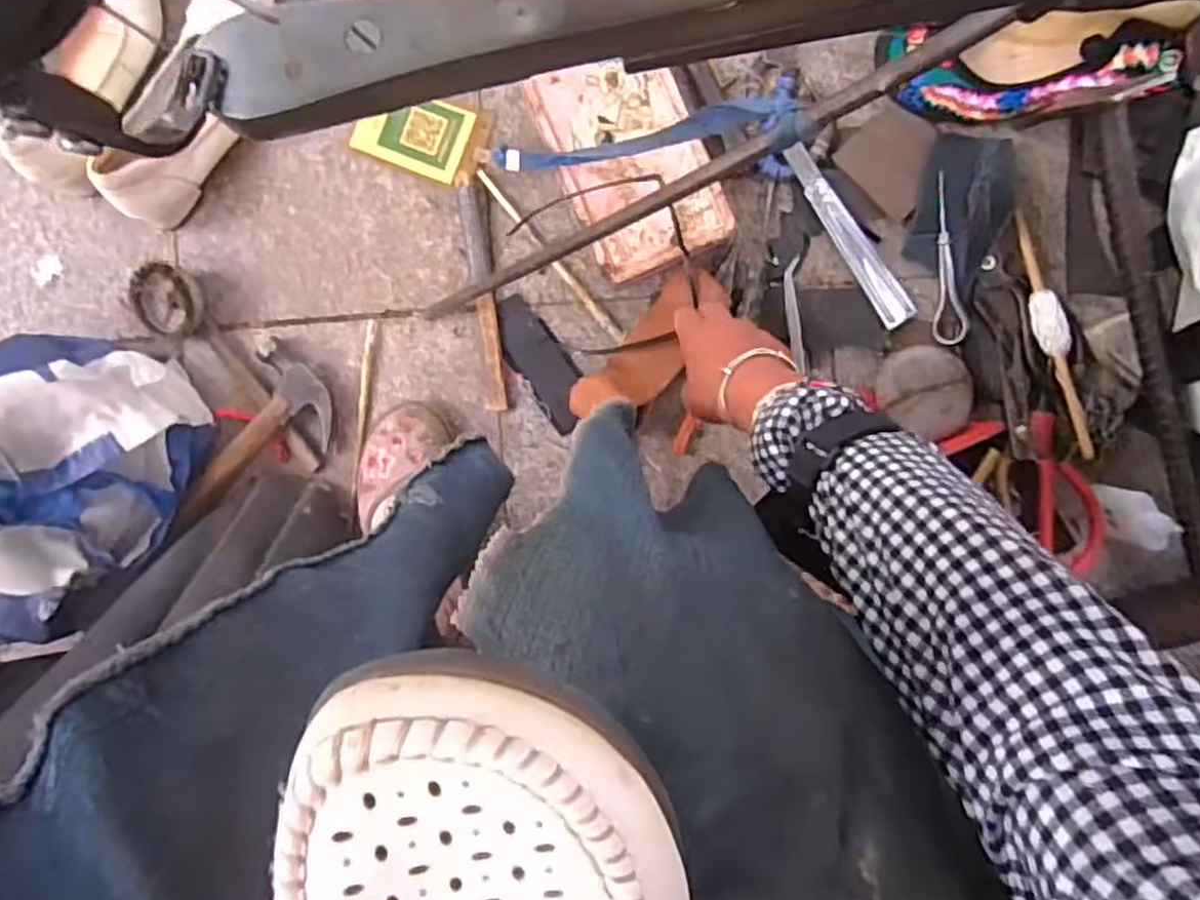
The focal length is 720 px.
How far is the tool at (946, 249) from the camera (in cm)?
59.3
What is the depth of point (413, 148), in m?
0.638
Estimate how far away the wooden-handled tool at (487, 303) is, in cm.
63.4
